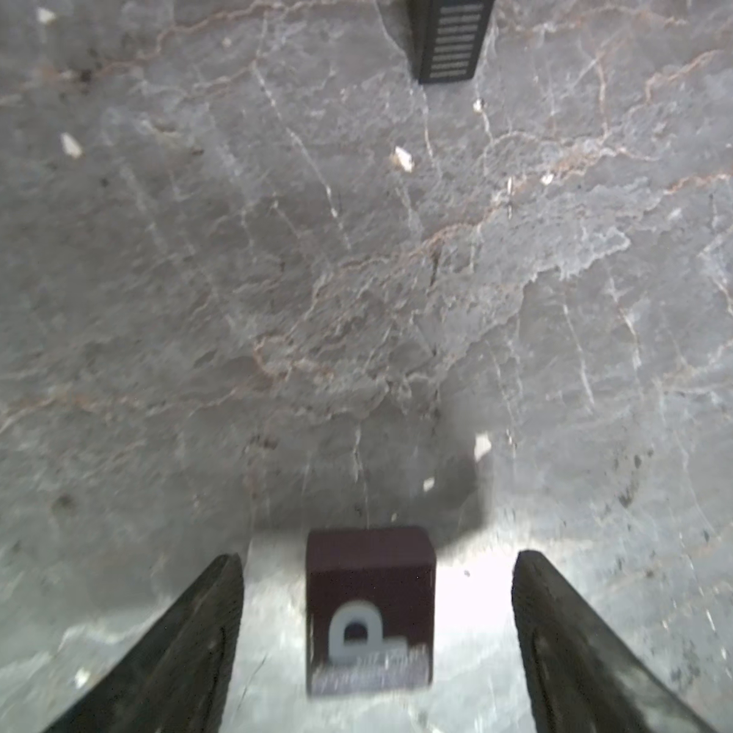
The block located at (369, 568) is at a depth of 9.0 cm.
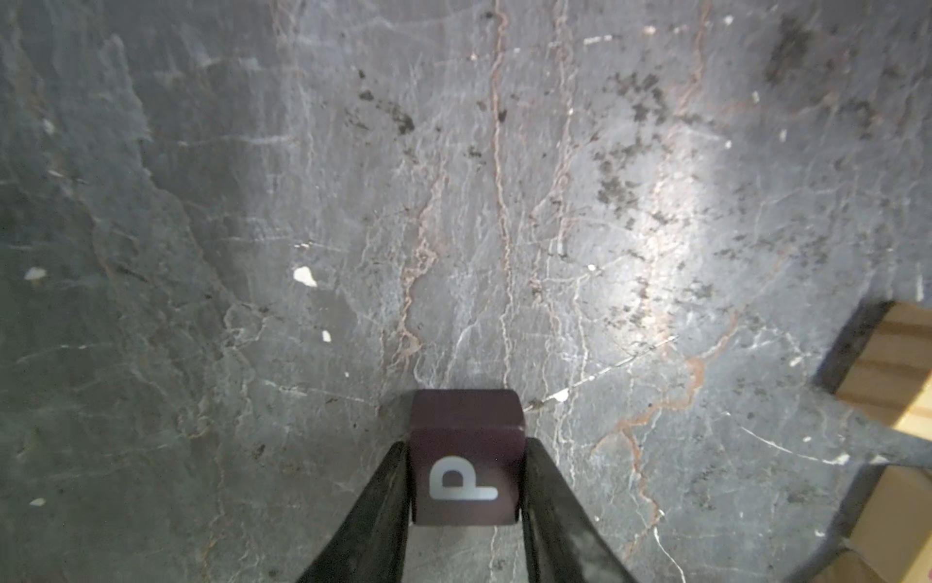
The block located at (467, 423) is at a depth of 8.2 cm.
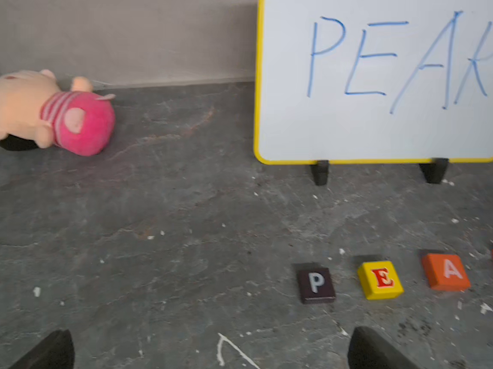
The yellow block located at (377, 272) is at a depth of 28.0 cm.
